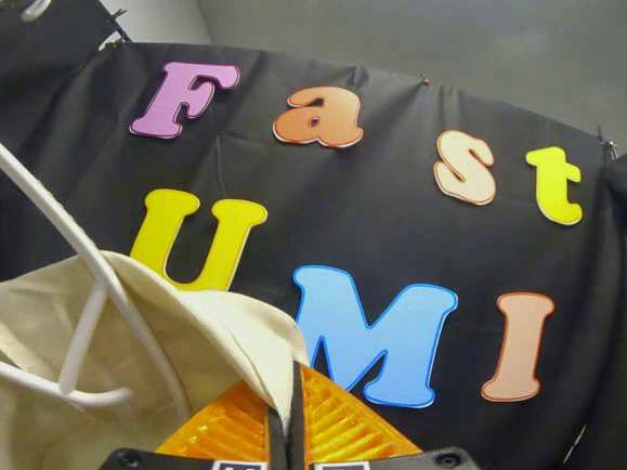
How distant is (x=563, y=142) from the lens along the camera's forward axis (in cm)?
87.0

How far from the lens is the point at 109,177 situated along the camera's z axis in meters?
0.75

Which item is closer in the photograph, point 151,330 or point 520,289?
point 151,330

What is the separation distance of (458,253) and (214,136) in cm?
66.4

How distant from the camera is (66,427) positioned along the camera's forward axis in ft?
0.41

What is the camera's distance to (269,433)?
0.09 meters

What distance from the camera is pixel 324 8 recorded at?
172.8cm

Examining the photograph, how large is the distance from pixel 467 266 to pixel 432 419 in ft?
1.25

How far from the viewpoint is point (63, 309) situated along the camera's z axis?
13.7 cm

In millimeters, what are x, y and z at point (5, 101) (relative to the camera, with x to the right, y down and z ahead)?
(-876, -423, 626)

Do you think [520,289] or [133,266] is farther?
[520,289]

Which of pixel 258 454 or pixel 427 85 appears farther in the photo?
pixel 427 85

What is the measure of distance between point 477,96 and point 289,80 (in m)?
0.59

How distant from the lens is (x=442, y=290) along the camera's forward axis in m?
0.70

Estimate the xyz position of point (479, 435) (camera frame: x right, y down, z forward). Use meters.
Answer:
(0.365, 0.495, 0.570)

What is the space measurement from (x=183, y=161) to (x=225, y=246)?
0.893 feet

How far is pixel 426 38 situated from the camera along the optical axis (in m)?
1.77
